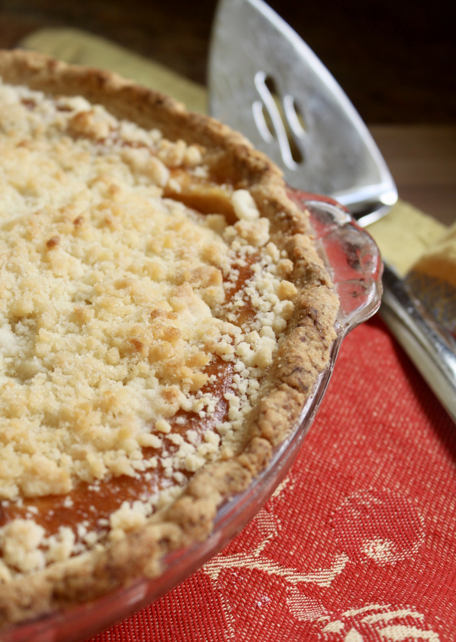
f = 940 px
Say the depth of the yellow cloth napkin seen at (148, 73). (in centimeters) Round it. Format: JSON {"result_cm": 57}
